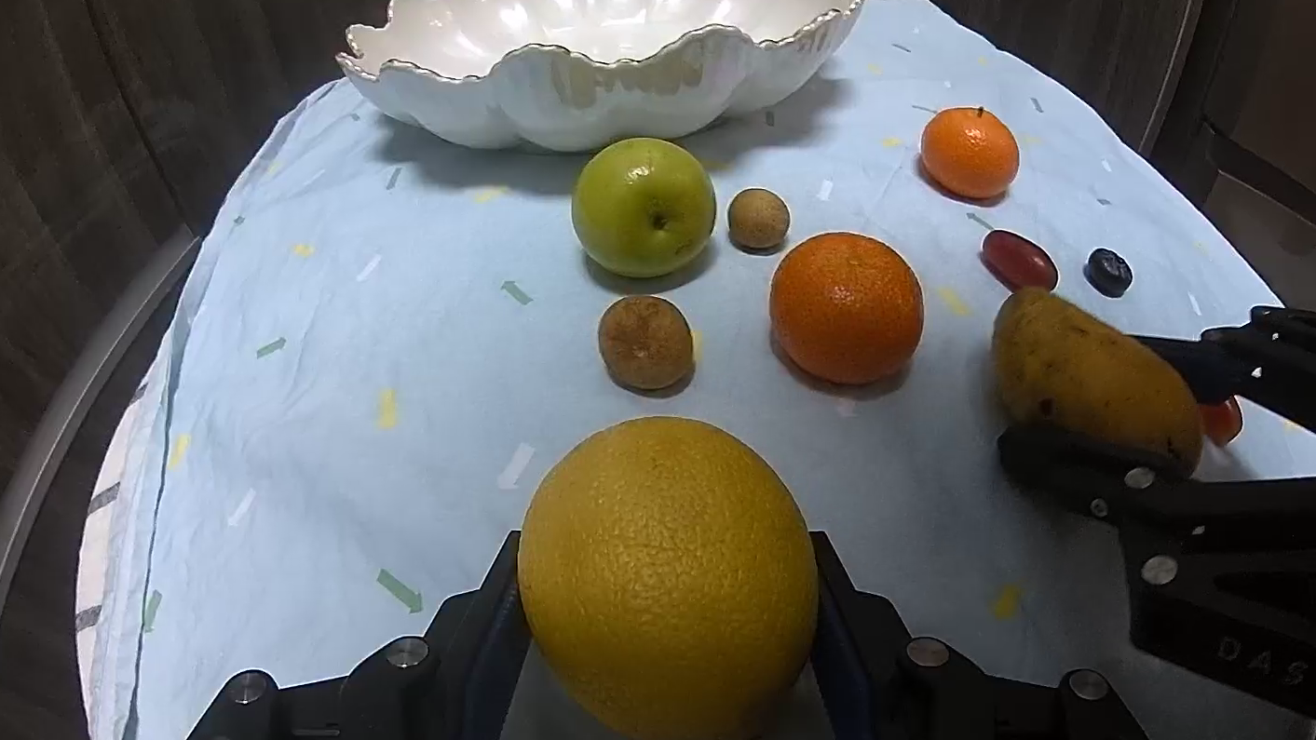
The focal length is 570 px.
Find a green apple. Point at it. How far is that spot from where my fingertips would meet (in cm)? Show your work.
Where the fingertips would meet: pixel (665, 547), depth ~ 13.1 cm
Green apple: pixel (644, 199), depth ~ 16.8 cm
Ahead = object depth - fingertip depth = 16.8 - 13.1 = 3.7 cm
Right of the fingertips ~ -0.7 cm
Down from the fingertips ~ -9.6 cm
Straight-line distance = sqrt(ahead**2 + right**2 + down**2) = sqrt(3.7**2 + (-0.7)**2 + (-9.6)**2) = 10.3 cm
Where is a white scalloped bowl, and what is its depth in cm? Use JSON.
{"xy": [561, 52], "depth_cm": 16.7}
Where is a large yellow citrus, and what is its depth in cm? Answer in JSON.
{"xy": [664, 556], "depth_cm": 8.0}
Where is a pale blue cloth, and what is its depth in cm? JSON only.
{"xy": [421, 278], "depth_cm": 20.0}
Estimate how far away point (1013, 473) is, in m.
0.135
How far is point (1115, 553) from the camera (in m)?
0.121
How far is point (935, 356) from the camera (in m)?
0.168
